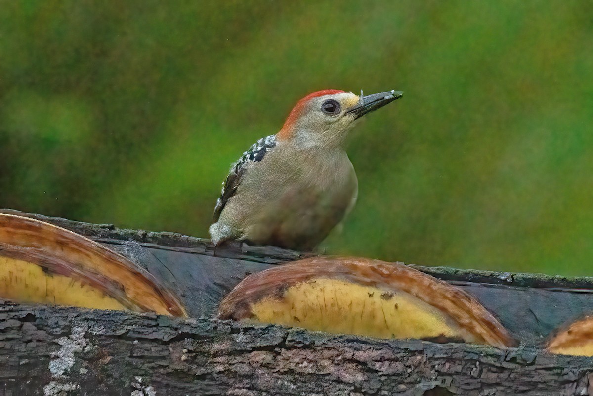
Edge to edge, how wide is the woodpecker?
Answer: 5.6 centimeters
